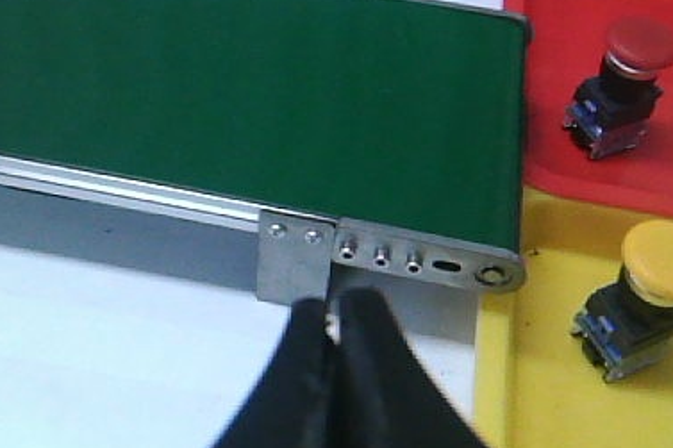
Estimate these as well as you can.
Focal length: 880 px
[request] In a top-bottom mirrored copy of this photo, which side shows the red button at pixel (639, 41), right or left?
[reply] right
[request] If we cropped this photo down to only its left half, would the red button at pixel (639, 41) still be in it?
[reply] no
